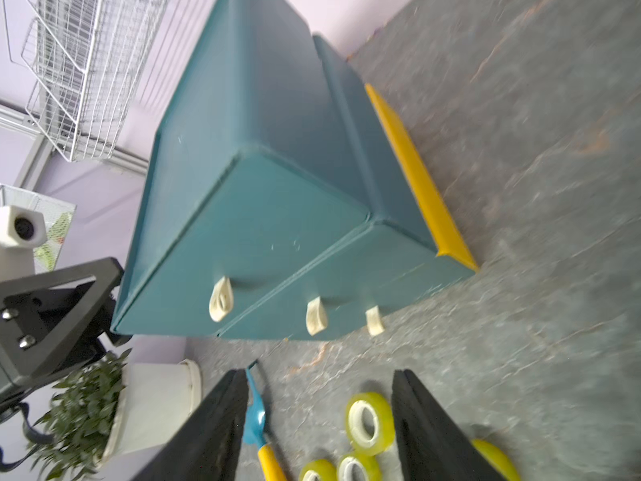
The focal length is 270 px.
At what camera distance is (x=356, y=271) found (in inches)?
6.94

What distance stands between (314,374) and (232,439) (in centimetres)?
27.6

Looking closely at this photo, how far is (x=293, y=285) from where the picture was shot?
17.5cm

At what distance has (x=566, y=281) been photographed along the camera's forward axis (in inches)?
7.68

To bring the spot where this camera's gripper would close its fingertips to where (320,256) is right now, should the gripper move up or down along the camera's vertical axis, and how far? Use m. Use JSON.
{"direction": "up", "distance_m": 0.040}

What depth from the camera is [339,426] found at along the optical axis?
0.299 metres

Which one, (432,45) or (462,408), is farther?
(432,45)

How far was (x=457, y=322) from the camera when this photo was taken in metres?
0.239

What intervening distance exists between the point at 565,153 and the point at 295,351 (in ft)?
1.133

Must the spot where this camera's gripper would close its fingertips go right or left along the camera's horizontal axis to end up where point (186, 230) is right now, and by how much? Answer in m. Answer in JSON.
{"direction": "left", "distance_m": 0.058}

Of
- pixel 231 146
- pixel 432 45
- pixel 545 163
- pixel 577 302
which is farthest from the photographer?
pixel 432 45

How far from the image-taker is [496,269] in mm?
228

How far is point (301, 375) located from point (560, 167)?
0.336 metres

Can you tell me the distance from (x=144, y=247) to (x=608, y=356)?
31.0 centimetres

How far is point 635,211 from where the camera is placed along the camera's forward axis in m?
0.179

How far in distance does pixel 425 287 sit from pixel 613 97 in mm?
188

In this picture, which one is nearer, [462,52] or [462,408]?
[462,408]

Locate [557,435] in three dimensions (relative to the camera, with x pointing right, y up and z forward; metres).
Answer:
(0.155, -0.119, 0.181)

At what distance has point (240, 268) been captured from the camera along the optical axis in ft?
0.493

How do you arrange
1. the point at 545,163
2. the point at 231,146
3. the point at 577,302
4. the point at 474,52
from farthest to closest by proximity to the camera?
the point at 474,52 → the point at 545,163 → the point at 577,302 → the point at 231,146

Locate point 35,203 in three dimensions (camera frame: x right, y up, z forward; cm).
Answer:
(-53.2, 6.4, 49.1)

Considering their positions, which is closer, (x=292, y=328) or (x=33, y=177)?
(x=292, y=328)

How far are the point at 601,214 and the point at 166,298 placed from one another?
0.295 meters

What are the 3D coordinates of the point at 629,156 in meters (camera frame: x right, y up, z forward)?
(0.212, 0.053, 0.187)

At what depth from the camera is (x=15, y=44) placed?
493 mm

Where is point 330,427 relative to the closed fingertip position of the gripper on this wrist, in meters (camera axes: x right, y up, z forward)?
(0.012, -0.147, 0.210)

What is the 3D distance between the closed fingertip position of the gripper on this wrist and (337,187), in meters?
0.076
